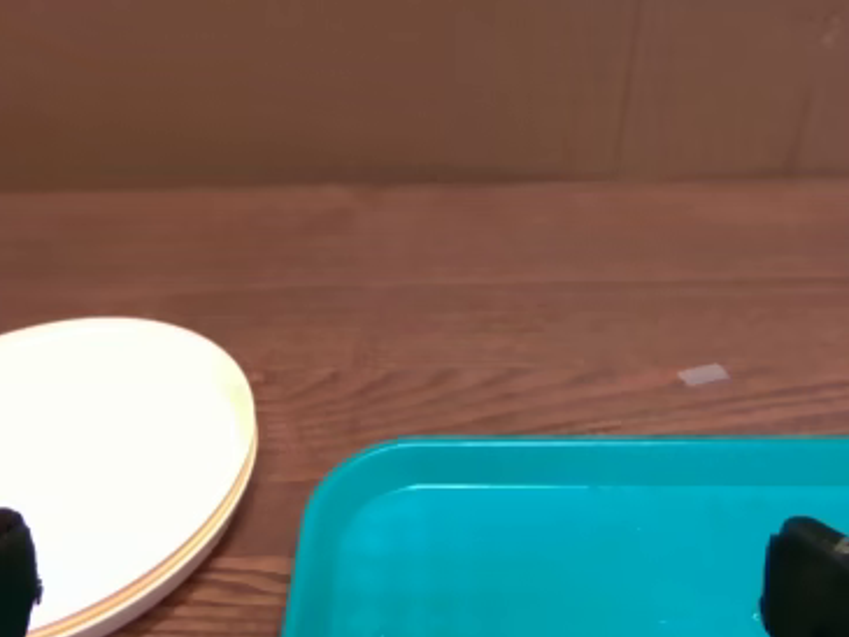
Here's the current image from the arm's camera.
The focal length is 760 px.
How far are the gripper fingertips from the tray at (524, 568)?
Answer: 21.3 centimetres
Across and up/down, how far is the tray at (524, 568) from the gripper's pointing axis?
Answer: 4.7 centimetres to the right; 15.3 centimetres down
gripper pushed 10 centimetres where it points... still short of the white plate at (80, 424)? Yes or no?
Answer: yes
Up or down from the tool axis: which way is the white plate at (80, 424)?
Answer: down
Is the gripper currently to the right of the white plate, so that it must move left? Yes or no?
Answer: yes
